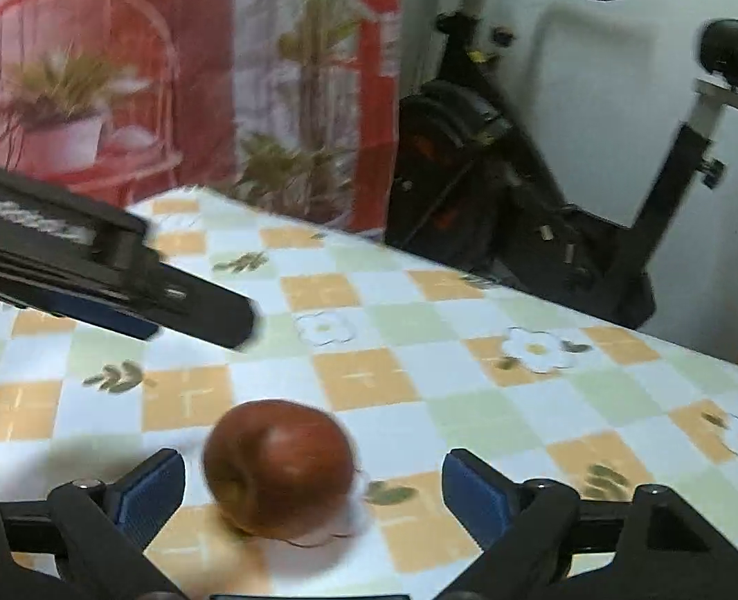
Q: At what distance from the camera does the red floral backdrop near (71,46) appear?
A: 0.663 metres
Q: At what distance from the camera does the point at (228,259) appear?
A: 0.438 metres
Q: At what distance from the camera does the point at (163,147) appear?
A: 0.847 metres
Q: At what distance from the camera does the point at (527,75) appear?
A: 1.235 metres
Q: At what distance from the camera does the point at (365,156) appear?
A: 1.125 metres
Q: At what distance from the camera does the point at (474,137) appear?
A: 1.070 metres
